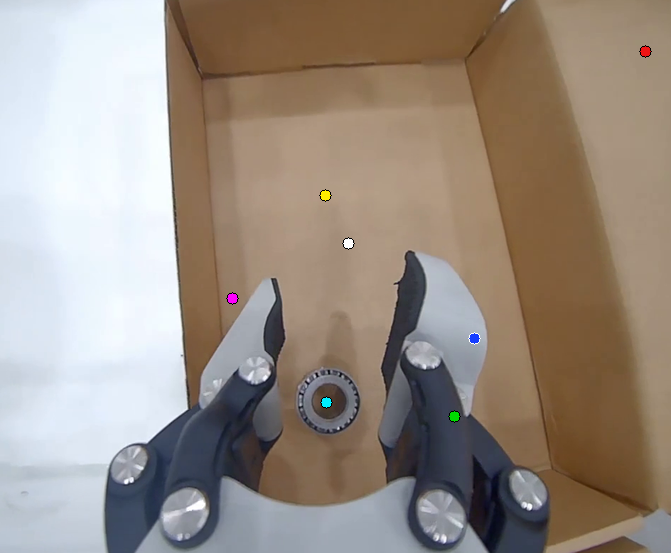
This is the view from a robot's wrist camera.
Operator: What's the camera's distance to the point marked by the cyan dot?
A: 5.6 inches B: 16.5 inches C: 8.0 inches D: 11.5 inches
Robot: C: 8.0 inches
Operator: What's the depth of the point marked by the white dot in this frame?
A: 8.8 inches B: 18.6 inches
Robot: A: 8.8 inches
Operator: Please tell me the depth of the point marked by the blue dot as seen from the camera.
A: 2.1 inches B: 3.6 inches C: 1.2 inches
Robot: B: 3.6 inches
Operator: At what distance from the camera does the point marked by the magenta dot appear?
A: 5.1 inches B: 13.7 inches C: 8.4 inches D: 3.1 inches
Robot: C: 8.4 inches
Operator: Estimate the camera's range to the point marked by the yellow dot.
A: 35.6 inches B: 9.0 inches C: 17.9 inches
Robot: B: 9.0 inches
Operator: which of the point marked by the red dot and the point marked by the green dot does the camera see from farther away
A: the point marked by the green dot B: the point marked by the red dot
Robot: B: the point marked by the red dot
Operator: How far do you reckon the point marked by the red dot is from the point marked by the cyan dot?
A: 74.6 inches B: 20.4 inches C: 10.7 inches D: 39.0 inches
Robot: C: 10.7 inches
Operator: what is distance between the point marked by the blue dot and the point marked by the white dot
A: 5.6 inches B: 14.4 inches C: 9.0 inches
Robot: A: 5.6 inches
